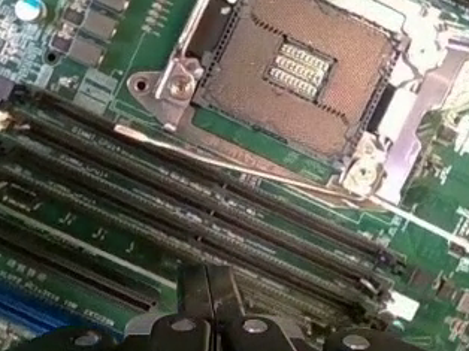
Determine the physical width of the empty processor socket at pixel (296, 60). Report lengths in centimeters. 5.9 cm
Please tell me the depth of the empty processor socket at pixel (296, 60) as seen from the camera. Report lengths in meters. 0.204 m
